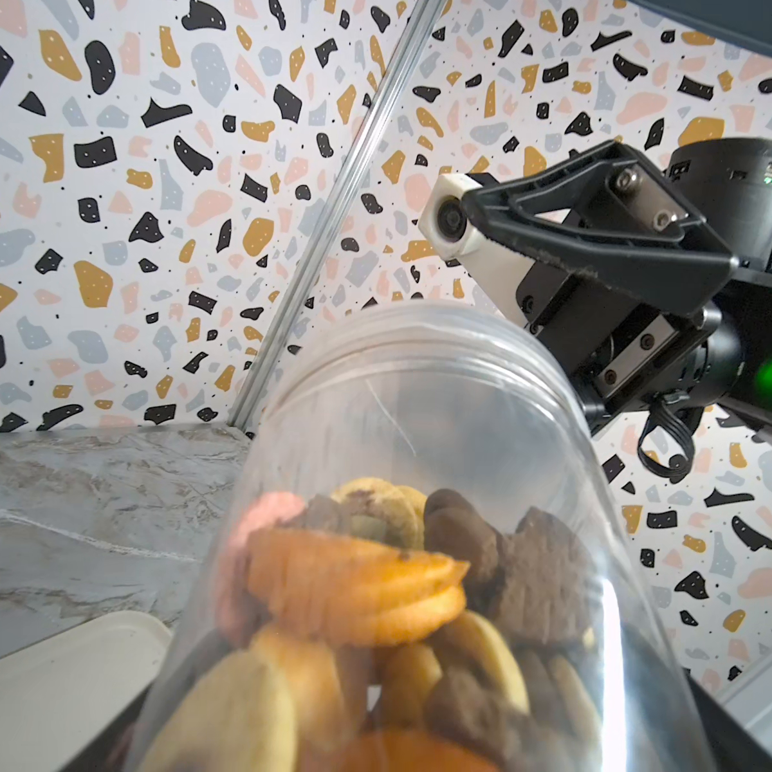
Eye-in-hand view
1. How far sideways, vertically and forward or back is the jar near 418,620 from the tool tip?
Left by 0.1 cm; up by 4.1 cm; back by 2.6 cm
